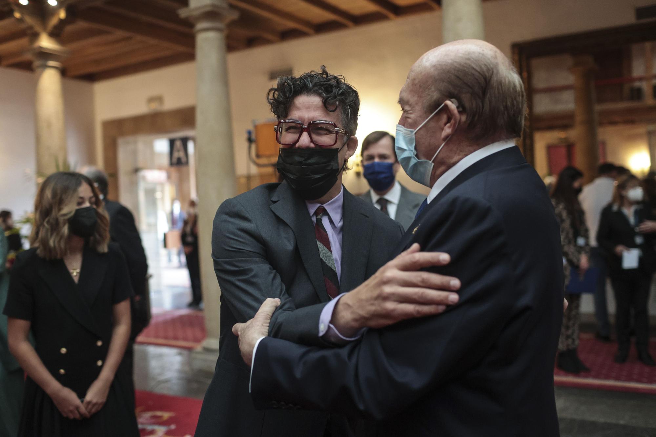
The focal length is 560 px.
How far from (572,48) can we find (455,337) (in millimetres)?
7080

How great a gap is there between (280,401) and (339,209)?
2.25 feet

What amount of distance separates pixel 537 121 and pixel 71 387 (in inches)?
354

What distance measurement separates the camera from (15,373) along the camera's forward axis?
102 inches

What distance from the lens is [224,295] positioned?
149 centimetres

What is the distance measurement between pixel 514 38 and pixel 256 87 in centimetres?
407

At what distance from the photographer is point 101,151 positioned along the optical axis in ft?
36.7

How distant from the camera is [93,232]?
2484 mm

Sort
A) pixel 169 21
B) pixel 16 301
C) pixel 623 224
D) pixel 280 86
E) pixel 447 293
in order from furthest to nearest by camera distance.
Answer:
pixel 169 21 > pixel 623 224 > pixel 16 301 > pixel 280 86 > pixel 447 293

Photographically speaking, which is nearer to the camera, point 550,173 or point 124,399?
point 124,399

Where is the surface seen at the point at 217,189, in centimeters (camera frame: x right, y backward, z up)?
(-109, -550, 28)

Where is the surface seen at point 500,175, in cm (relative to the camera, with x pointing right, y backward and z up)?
(33, -107, 8)

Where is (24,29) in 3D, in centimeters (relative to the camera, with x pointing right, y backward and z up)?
(-459, -845, 287)

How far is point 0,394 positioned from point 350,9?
6.83m

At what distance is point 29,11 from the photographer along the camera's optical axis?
6.84m

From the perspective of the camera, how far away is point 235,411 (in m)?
1.48

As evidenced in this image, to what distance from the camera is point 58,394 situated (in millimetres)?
2197

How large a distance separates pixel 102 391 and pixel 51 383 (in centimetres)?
20

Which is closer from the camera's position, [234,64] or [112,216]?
[112,216]

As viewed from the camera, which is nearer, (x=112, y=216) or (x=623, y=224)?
(x=112, y=216)

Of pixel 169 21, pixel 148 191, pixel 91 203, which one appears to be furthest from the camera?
pixel 148 191

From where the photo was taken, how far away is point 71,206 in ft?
7.91

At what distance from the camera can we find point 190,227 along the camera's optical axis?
9844mm
